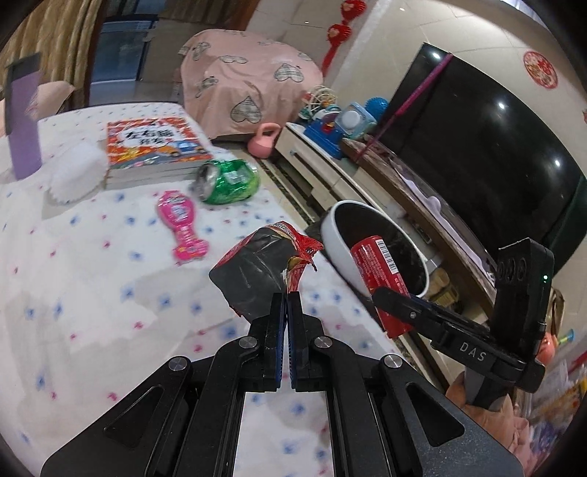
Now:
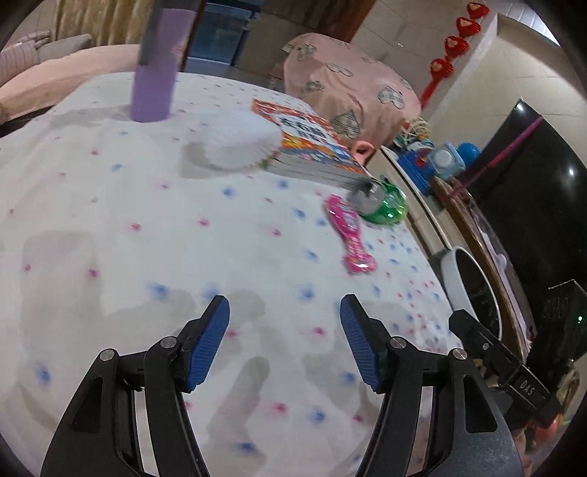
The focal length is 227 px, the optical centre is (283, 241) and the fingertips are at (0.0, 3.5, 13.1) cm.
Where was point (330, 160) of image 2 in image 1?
[166, 158]
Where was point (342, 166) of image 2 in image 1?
[180, 159]
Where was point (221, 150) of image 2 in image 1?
[61, 188]
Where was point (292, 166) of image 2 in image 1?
[127, 177]
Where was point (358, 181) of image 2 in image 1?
[198, 168]
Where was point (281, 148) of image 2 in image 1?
[112, 165]
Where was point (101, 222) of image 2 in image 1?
out of view
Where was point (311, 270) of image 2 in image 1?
[133, 270]
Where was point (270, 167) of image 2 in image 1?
[108, 185]
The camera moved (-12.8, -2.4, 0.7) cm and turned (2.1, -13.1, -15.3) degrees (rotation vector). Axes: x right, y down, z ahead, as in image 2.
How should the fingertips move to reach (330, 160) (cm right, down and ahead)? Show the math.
Match in image 1: (166, 158)
Lens distortion: too large to triangulate
Estimated depth ≈ 29.6 cm
Right of the camera ≈ 6.5 cm
Down from the camera ≈ -11.1 cm
From the fingertips = (right, down, depth) - fingertips = (6.5, -11.1, 29.6) - (0.0, 3.5, 13.1) = (6.5, -14.6, 16.5) cm
Is that point where the fingertips would close? no
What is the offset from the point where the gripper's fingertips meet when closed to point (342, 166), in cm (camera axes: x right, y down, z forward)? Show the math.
Match in image 1: (180, 159)
Lens distortion: too large to triangulate
Estimated depth ≈ 30.3 cm
Right of the camera ≈ 8.4 cm
Down from the camera ≈ -10.6 cm
From the fingertips = (right, down, depth) - fingertips = (8.4, -10.6, 30.3) - (0.0, 3.5, 13.1) = (8.4, -14.1, 17.2) cm
Is that point where the fingertips would close? no
